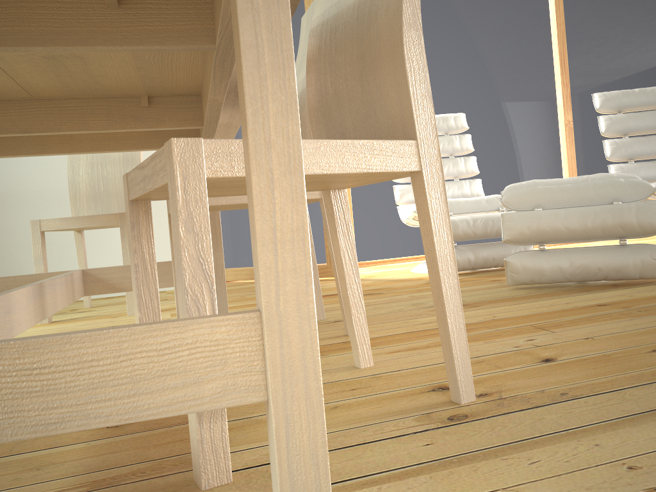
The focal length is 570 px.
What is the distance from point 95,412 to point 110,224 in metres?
1.99

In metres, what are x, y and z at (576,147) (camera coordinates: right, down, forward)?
(1.95, -0.64, 4.47)

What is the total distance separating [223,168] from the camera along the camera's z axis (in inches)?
28.9

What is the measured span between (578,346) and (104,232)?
2786 millimetres

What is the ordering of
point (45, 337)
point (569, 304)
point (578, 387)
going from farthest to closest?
point (569, 304) → point (578, 387) → point (45, 337)

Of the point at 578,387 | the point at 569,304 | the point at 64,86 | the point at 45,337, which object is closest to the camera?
the point at 45,337

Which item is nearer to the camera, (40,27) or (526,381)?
(40,27)

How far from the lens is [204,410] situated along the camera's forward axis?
56 centimetres

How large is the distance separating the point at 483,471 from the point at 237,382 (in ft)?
1.10

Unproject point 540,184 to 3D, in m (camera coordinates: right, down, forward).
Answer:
(0.90, -0.19, 2.42)

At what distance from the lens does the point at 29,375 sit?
52 centimetres

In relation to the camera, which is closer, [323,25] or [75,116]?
[323,25]

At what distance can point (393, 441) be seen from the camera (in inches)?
31.7

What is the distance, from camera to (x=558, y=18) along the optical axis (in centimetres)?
441

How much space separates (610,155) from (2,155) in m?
3.05

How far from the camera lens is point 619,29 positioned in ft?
15.1

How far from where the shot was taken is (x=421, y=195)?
92 cm

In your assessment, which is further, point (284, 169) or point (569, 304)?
point (569, 304)

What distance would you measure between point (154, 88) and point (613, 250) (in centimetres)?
168

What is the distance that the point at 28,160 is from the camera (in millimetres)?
3204

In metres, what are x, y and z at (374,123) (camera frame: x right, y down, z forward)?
(0.08, -0.19, 1.00)

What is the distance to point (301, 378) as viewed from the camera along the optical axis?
1.87 ft

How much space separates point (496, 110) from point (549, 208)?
221 centimetres
